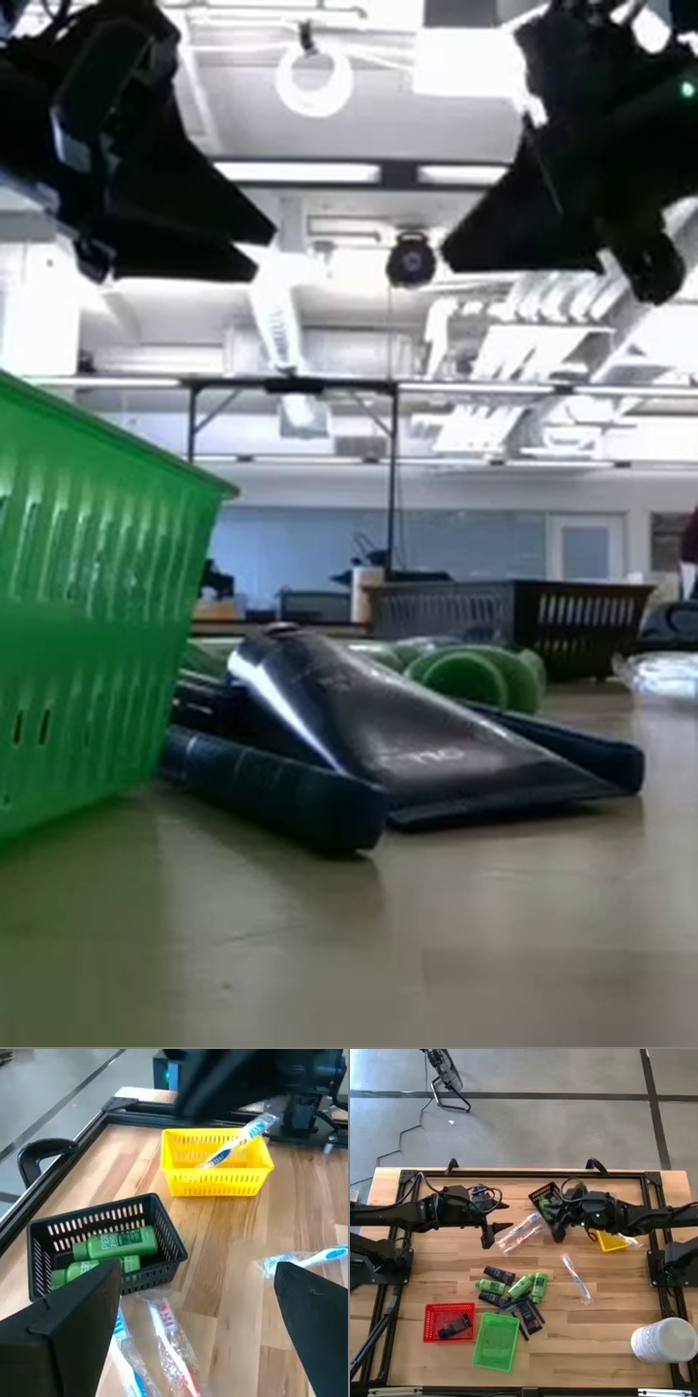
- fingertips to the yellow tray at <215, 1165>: 37.8 centimetres
